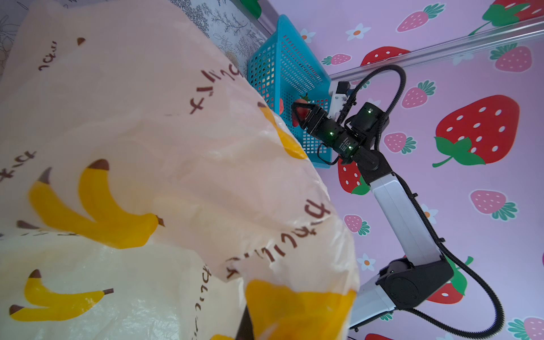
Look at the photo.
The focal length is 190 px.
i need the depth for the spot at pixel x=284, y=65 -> 48.8 centimeters.
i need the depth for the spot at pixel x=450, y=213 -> 59.2 centimeters.
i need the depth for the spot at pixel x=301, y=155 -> 8.9 centimeters.
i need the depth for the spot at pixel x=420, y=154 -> 63.4 centimeters.
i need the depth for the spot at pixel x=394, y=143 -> 67.5 centimeters.
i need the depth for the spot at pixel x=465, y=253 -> 57.5 centimeters.
